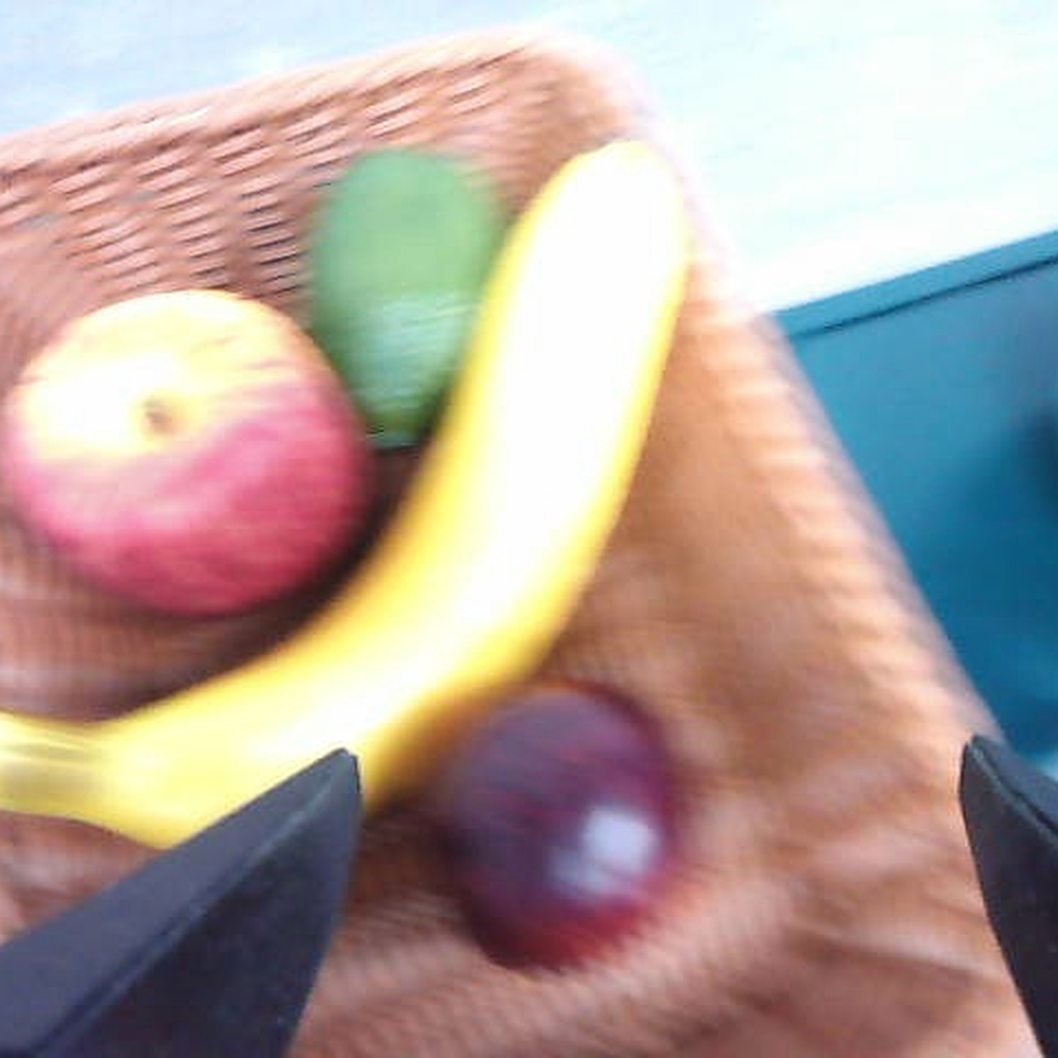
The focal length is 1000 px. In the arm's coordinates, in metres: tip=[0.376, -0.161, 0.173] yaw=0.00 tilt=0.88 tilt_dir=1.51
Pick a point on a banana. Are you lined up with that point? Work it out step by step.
Banana: pixel (474, 532)
Spot straight below the gripper: (639, 896)
Error right in the picture ≈ -0.039 m
Error up in the picture ≈ 0.079 m
Picture right, in the arm's axes = (cos(yaw), sin(yaw)) = (cos(0.00), sin(0.00)) = (1.000, 0.000)
Picture up, in the arm's axes = (-sin(yaw), cos(yaw)) = (0.000, 1.000)
Move = error right × picture right + error up × picture up = -0.039 × (1.000, 0.000) + 0.079 × (0.000, 1.000) = (-0.039, 0.079) m
Target = tip + move = (0.376, -0.161) + (-0.039, 0.079) = (0.337, -0.082) m
Length of the move = √((-0.039)² + 0.079²) = 0.088 m
Lined up (within 0.02 m)? 0.088 ≥ 0.02, so no
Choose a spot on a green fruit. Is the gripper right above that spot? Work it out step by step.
Green fruit: pixel (402, 285)
Spot straight below the gripper: (639, 896)
Error right in the picture ≈ -0.061 m
Error up in the picture ≈ 0.141 m
Picture right, in the arm's axes = (cos(yaw), sin(yaw)) = (cos(0.00), sin(0.00)) = (1.000, 0.000)
Picture up, in the arm's axes = (-sin(yaw), cos(yaw)) = (0.000, 1.000)
Move = error right × picture right + error up × picture up = -0.061 × (1.000, 0.000) + 0.141 × (0.000, 1.000) = (-0.061, 0.141) m
Target = tip + move = (0.376, -0.161) + (-0.061, 0.141) = (0.315, -0.020) m
Length of the move = √((-0.061)² + 0.141²) = 0.154 m
Lined up (within 0.02 m)? 0.154 ≥ 0.02, so no
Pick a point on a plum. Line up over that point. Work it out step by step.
Plum: pixel (563, 823)
Spot straight below the gripper: (639, 896)
Error right in the picture ≈ -0.015 m
Error up in the picture ≈ 0.011 m
Picture right, in the arm's axes = (cos(yaw), sin(yaw)) = (cos(0.00), sin(0.00)) = (1.000, 0.000)
Picture up, in the arm's axes = (-sin(yaw), cos(yaw)) = (0.000, 1.000)
Move = error right × picture right + error up × picture up = -0.015 × (1.000, 0.000) + 0.011 × (0.000, 1.000) = (-0.015, 0.011) m
Target = tip + move = (0.376, -0.161) + (-0.015, 0.011) = (0.361, -0.150) m
Length of the move = √((-0.015)² + 0.011²) = 0.019 m
Lined up to begin with (within 0.02 m)? 0.019 < 0.02, so yes
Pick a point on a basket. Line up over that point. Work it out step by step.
Basket: pixel (825, 730)
Spot straight below the gripper: (639, 896)
Error right in the picture ≈ 0.044 m
Error up in the picture ≈ 0.040 m
Picture right, in the arm's axes = (cos(yaw), sin(yaw)) = (cos(0.00), sin(0.00)) = (1.000, 0.000)
Picture up, in the arm's axes = (-sin(yaw), cos(yaw)) = (0.000, 1.000)
Move = error right × picture right + error up × picture up = 0.044 × (1.000, 0.000) + 0.040 × (0.000, 1.000) = (0.044, 0.040) m
Target = tip + move = (0.376, -0.161) + (0.044, 0.040) = (0.420, -0.121) m
Length of the move = √(0.044² + 0.040²) = 0.059 m
Lined up to begin with (within 0.02 m)? 0.059 ≥ 0.02, so no
